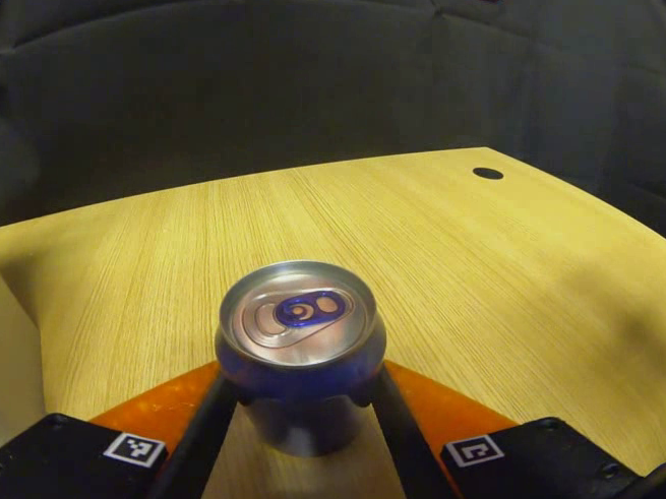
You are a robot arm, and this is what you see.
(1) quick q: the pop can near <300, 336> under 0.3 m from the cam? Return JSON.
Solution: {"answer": true}
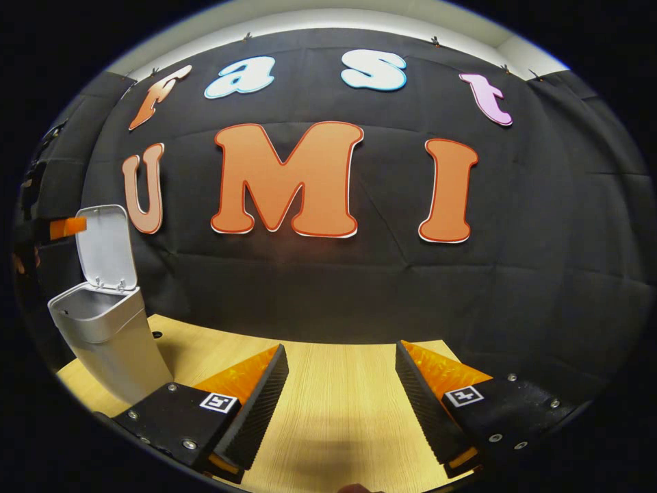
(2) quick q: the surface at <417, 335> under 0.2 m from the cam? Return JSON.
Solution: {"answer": false}
